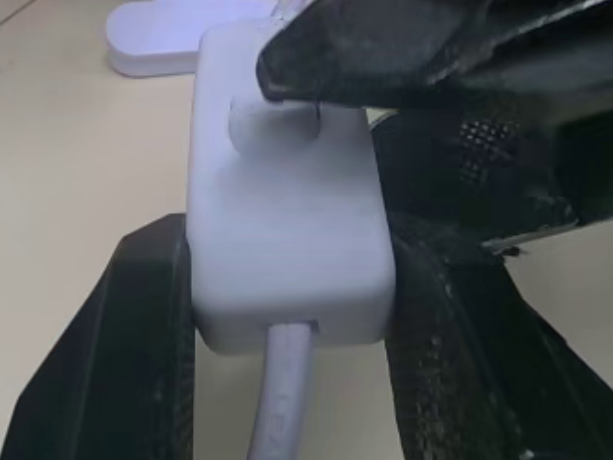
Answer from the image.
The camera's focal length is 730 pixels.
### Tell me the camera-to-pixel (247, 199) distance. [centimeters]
8.5

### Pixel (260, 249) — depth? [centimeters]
8.2

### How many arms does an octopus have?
An octopus has eight arms.

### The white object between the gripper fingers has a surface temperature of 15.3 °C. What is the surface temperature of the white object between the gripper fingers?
Its surface temperature is 15.3 °C.

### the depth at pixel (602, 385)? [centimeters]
6.8

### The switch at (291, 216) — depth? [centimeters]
8.4

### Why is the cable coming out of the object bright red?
The cable isn't red; it's a pale white or light grey.

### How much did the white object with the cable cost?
The photo can't tell me what it cost.

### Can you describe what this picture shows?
Dark gripper fingers are around a white, rounded rectangular object with a cable coming out of its end, with another white rounded piece behind it on a pale surface.

